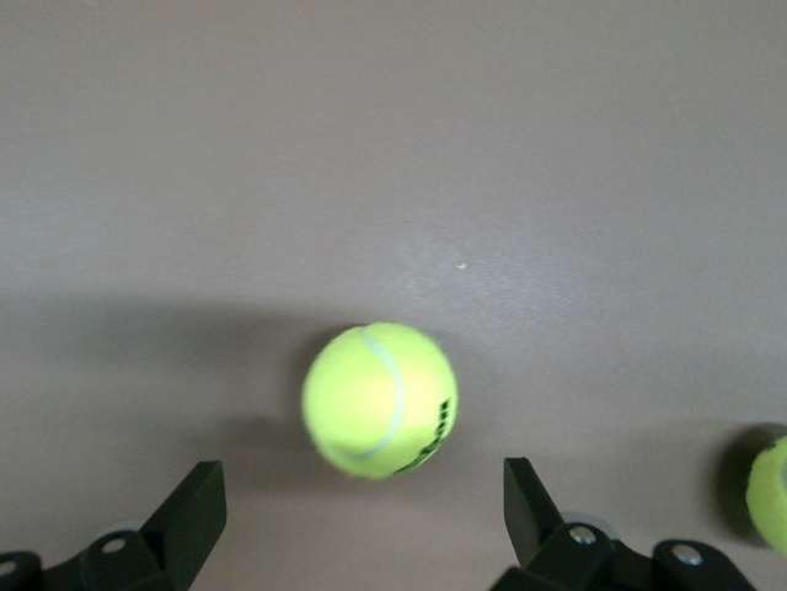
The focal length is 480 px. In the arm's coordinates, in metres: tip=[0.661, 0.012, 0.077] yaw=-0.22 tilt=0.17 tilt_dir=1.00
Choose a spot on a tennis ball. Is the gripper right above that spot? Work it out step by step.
Tennis ball: at (381, 384)
Where the gripper would land: (365, 448)
Offset right in the picture ≈ 0.006 m
Offset up in the picture ≈ 0.026 m
Picture right, in the arm's axes = (cos(yaw), sin(yaw)) = (cos(-0.22), sin(-0.22)) = (0.976, -0.218)
Picture up, in the arm's axes = (-sin(yaw), cos(yaw)) = (0.218, 0.976)
Move = offset right · picture right + offset up · picture up = 0.006 · (0.976, -0.218) + 0.026 · (0.218, 0.976) = (0.012, 0.024) m
Goal = tip + move = (0.661, 0.012) + (0.012, 0.024) = (0.673, 0.036) m
Distance to move = √(0.012² + 0.024²) = 0.027 m
Lined up (within 0.02 m)? 0.027 ≥ 0.02, so no
